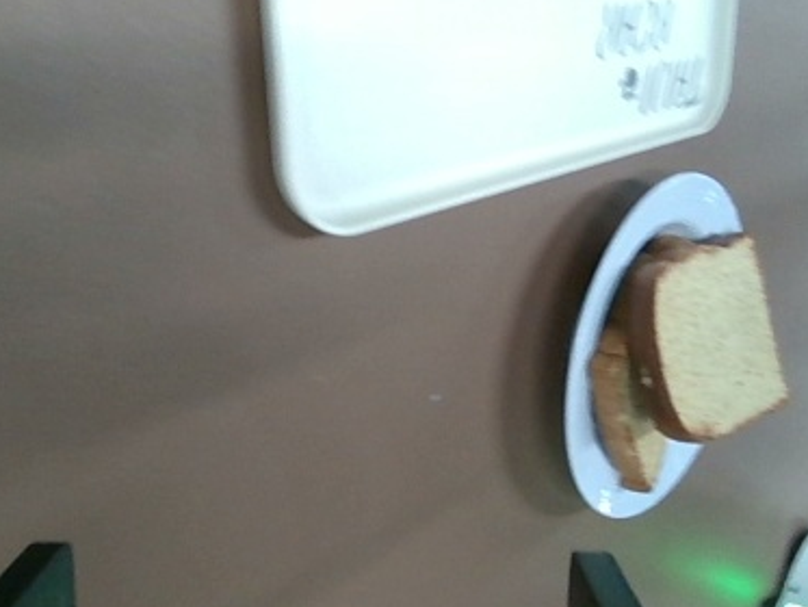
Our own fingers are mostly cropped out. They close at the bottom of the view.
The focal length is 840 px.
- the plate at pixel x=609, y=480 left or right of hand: right
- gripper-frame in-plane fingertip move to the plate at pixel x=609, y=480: right by 15 cm, down by 9 cm
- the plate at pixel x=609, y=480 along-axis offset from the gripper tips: 34 cm
